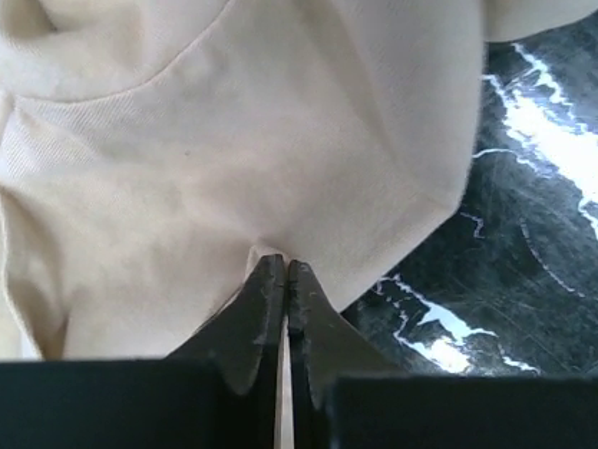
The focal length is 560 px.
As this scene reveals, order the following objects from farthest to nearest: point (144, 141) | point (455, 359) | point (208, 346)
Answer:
1. point (455, 359)
2. point (144, 141)
3. point (208, 346)

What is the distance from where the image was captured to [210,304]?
172 millimetres

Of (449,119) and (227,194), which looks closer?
(449,119)

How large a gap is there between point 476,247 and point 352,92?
2.36 inches

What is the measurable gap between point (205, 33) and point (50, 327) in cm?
10.7

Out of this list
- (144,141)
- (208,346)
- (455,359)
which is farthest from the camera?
(455,359)

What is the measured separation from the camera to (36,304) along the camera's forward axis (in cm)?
17.5

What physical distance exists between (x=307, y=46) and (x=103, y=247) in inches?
3.52

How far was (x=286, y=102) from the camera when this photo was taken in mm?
148

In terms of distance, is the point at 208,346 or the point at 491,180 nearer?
the point at 208,346

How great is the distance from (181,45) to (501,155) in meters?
0.092

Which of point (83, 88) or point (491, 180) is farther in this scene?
point (491, 180)

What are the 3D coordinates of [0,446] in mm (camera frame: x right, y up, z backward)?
(-17, -13, -32)

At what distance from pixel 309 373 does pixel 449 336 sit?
10.9 centimetres

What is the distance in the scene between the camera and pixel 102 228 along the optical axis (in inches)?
6.80

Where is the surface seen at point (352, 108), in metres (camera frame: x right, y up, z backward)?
(0.014, 0.031, -0.149)

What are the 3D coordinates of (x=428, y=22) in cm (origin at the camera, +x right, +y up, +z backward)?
(2.9, 4.5, -12.3)

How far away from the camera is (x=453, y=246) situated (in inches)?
6.60

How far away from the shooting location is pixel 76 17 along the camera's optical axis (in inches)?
5.45

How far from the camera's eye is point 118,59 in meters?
0.135

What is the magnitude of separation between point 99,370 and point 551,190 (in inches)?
5.86

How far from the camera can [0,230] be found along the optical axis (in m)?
0.170

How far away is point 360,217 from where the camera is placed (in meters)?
0.159
